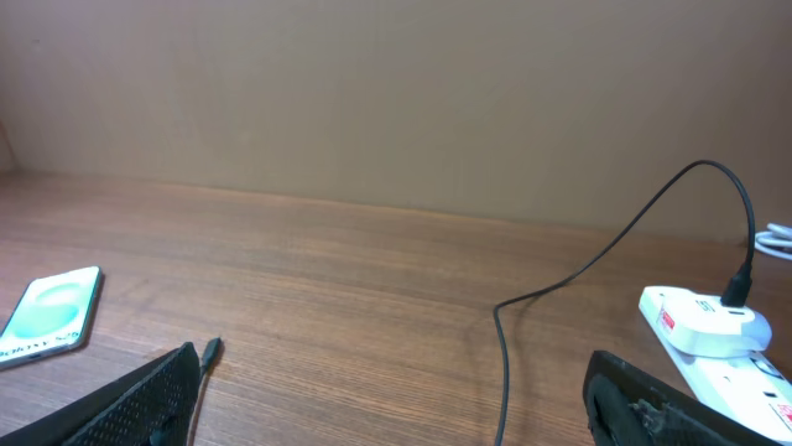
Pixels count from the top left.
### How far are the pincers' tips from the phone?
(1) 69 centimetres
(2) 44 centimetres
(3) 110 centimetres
2

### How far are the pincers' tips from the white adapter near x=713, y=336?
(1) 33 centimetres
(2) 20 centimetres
1

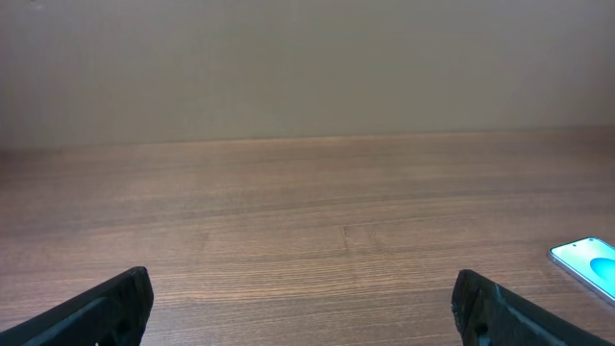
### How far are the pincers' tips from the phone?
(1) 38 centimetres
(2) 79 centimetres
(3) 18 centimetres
1

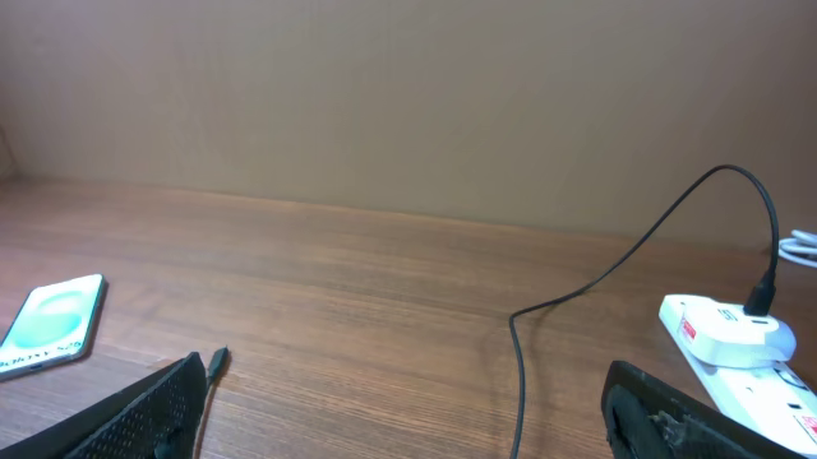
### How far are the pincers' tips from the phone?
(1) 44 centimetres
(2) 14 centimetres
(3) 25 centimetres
1

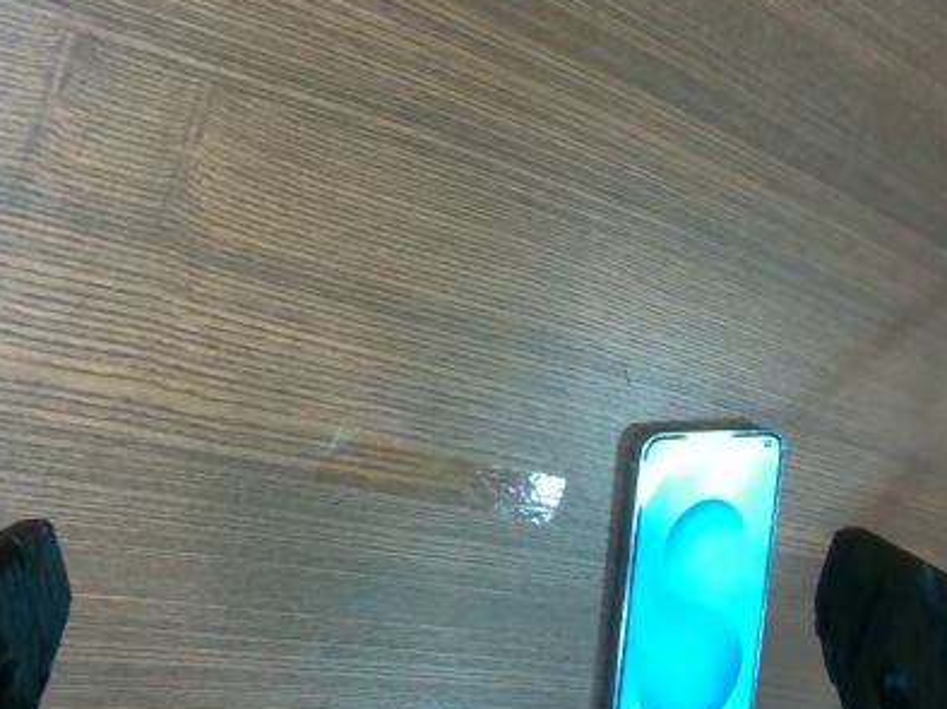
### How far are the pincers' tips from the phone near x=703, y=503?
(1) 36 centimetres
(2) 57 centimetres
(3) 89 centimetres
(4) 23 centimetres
4

